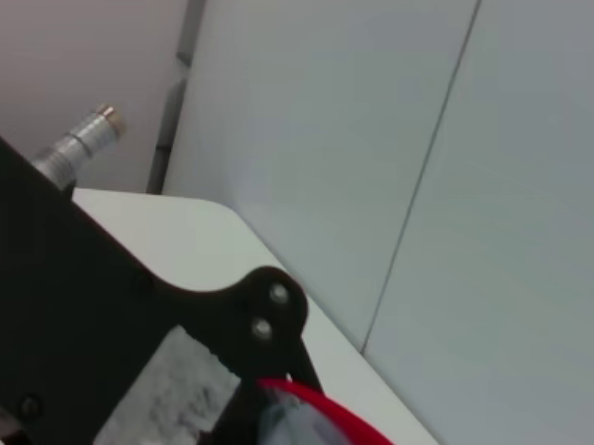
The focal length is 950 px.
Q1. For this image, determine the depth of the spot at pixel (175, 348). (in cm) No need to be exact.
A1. 12 centimetres.

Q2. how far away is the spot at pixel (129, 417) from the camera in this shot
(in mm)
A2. 118 millimetres.

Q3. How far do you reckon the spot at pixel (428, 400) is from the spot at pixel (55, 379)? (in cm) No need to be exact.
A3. 48 centimetres.

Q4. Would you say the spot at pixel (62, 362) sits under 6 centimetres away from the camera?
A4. Nope.

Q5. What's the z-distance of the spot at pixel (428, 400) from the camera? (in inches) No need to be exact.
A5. 23 inches.

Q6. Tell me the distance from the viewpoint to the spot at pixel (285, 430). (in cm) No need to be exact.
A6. 12 centimetres.

